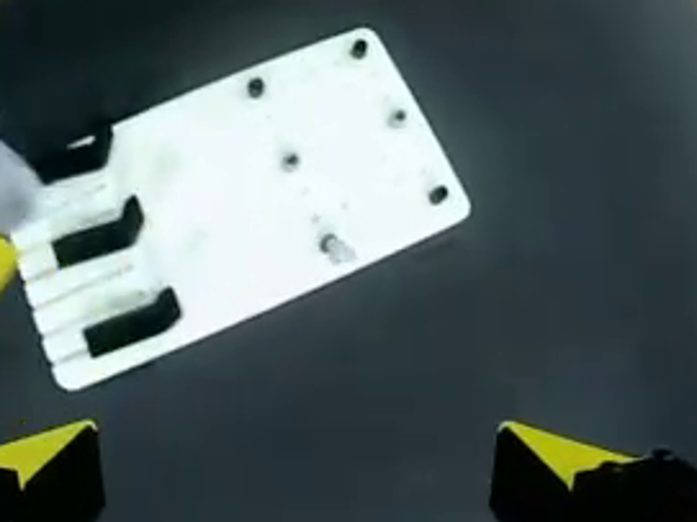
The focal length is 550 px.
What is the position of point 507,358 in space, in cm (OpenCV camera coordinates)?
(10.8, 6.6, 35.4)

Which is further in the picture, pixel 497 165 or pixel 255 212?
pixel 497 165

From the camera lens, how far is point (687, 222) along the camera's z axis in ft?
1.28

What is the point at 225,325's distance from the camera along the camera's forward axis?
333mm

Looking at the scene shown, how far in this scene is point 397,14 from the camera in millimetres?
390

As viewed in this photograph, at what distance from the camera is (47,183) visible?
320mm

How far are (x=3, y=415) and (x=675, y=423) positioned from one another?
0.49m

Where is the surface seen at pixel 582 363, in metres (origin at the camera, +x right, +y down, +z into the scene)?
(0.167, 0.074, 0.359)

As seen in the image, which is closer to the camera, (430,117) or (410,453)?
(410,453)

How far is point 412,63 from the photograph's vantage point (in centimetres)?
38.4

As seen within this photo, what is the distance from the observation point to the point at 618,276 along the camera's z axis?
37.3cm

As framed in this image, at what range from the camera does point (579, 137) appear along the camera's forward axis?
1.277ft

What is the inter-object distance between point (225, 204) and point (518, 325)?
212 millimetres

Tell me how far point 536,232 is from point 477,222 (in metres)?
0.05

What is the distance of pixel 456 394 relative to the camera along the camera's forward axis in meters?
0.35

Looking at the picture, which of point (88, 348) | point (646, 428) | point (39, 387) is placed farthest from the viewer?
point (646, 428)

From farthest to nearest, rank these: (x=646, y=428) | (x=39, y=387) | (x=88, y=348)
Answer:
(x=646, y=428) → (x=39, y=387) → (x=88, y=348)

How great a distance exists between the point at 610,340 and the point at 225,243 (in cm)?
28.1

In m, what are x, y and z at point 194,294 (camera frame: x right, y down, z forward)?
(-0.097, 0.021, 0.333)

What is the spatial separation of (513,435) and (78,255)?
0.29 m

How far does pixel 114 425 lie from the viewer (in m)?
0.32

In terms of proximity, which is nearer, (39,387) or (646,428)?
(39,387)

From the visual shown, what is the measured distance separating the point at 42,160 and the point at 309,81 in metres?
0.19
